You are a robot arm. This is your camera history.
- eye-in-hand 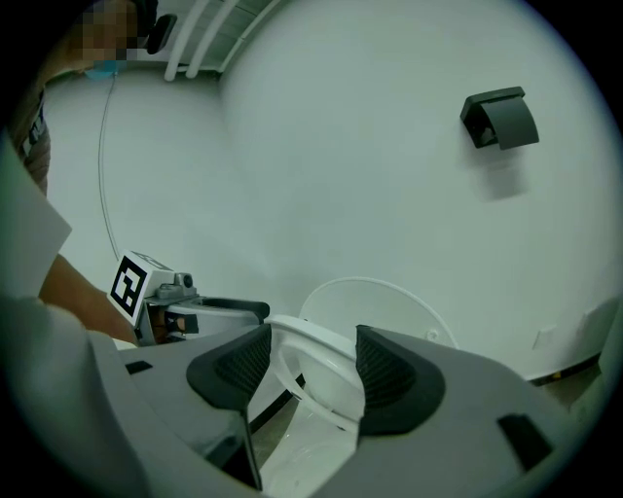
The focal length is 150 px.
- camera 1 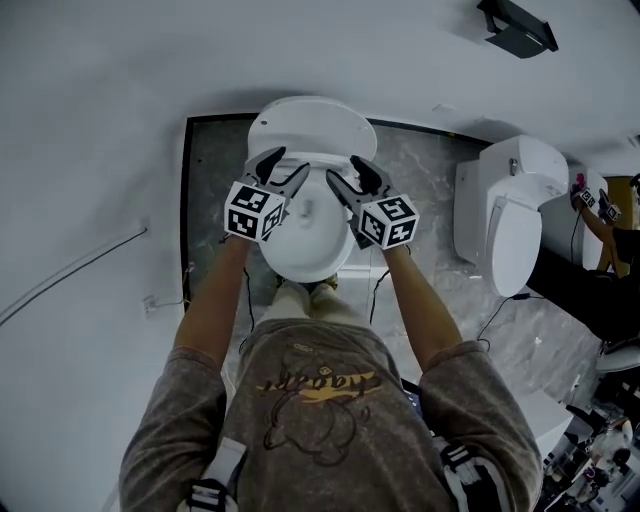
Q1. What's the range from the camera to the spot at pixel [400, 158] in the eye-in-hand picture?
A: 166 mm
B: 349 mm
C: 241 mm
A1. B

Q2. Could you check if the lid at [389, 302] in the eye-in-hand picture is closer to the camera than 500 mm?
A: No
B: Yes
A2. B

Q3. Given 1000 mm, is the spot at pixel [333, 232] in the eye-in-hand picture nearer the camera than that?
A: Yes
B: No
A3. A

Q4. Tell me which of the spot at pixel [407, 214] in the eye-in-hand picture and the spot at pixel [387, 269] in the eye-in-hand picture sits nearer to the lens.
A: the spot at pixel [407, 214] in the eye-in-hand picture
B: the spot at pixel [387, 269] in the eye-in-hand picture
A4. A

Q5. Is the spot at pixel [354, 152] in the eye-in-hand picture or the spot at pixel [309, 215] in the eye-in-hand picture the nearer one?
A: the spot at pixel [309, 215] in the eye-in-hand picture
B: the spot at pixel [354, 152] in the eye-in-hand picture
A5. B

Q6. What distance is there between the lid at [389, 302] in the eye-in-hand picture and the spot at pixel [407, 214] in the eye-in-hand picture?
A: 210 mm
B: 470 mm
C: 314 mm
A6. C

